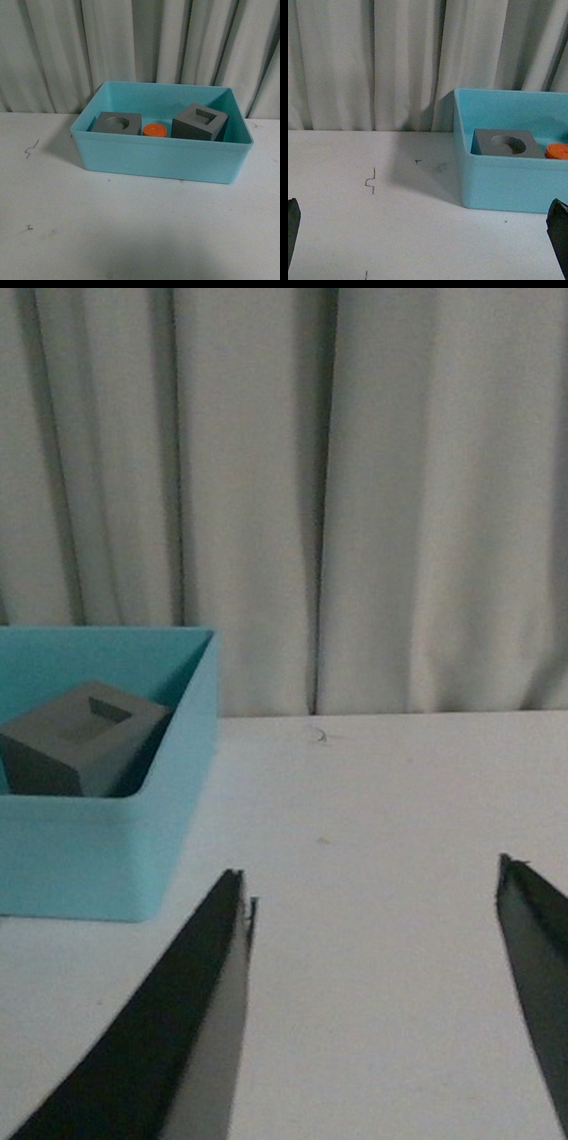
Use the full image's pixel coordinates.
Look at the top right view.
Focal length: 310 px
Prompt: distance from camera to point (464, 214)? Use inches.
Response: 18.3 inches

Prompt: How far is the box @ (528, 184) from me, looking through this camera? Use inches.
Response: 17.3 inches

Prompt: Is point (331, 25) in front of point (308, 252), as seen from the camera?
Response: nope

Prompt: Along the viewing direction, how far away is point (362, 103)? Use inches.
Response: 24.1 inches

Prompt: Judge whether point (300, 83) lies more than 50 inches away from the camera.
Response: nope

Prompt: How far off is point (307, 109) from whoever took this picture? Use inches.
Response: 24.0 inches

